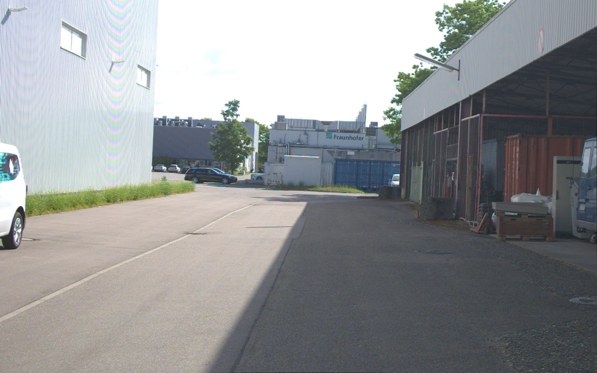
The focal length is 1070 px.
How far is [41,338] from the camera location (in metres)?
9.77

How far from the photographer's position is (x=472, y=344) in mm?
9509

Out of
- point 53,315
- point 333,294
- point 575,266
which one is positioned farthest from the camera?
point 575,266

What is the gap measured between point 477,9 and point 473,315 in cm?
6037

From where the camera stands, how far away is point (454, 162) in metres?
40.9

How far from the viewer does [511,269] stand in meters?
17.2

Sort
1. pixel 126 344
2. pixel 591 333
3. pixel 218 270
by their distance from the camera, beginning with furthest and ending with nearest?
pixel 218 270 > pixel 591 333 > pixel 126 344

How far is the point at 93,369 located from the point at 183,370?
69 centimetres

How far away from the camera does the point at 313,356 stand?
8792mm

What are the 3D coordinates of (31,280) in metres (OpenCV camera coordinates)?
(-3.44, 1.27, 13.86)

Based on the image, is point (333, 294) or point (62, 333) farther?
point (333, 294)

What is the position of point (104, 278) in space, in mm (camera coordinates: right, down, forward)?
(-2669, 1318, 14783)

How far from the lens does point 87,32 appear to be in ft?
140

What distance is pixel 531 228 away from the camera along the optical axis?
79.1 feet

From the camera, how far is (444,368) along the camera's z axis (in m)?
8.41

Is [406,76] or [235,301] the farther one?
[406,76]

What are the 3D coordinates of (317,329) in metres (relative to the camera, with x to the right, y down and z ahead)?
(0.21, 1.41, 10.32)

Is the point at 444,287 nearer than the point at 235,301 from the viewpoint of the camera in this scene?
No

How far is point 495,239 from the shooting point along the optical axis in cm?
2487

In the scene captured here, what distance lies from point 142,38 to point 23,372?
4701 centimetres

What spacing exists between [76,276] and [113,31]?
3370 cm

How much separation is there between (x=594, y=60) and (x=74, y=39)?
763 inches

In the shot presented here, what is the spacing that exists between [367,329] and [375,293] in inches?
114
